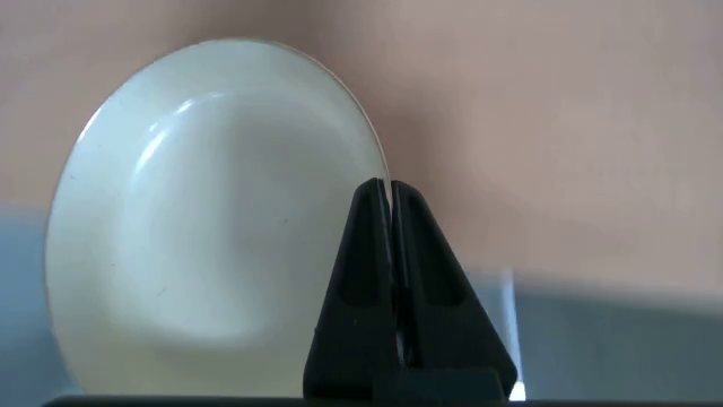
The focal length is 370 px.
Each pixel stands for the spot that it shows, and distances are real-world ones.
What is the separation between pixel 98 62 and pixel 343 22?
0.549 ft

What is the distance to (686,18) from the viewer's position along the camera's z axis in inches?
8.00

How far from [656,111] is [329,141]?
7.08 inches

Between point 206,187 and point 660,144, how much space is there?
0.23 m

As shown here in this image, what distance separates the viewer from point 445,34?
0.718 ft

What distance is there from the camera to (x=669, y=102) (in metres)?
0.20

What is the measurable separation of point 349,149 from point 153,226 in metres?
0.10

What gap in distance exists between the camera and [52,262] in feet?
0.50

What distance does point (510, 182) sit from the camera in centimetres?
20.3

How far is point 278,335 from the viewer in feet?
0.51

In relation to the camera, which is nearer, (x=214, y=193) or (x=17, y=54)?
(x=214, y=193)

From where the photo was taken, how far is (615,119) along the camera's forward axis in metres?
0.20

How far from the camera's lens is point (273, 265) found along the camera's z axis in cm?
16.0

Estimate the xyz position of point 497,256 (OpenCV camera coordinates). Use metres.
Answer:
(0.074, 0.029, 0.200)

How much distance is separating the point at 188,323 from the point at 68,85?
0.655 feet

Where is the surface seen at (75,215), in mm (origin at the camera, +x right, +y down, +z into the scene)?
(-124, 6, 159)

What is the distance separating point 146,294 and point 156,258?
1.6 cm

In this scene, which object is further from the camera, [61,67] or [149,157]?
[61,67]

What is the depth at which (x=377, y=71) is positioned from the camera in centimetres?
22.1

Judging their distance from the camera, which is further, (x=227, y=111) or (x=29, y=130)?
(x=29, y=130)

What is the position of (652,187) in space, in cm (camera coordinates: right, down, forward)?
(15.3, -0.8, 19.4)
